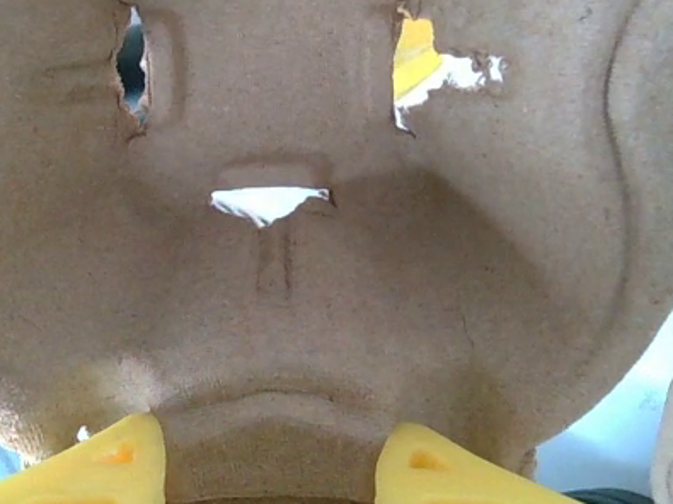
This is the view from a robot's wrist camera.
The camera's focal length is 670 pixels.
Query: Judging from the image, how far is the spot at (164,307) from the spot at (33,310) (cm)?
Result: 1.8
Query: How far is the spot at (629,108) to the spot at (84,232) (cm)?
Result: 7.5
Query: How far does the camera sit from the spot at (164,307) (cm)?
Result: 9.7
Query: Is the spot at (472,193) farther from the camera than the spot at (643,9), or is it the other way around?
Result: spot at (472,193)
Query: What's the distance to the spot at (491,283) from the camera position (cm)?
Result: 9.8
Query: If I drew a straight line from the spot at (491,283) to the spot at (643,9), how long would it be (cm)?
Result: 4.0
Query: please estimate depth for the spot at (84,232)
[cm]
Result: 9.9
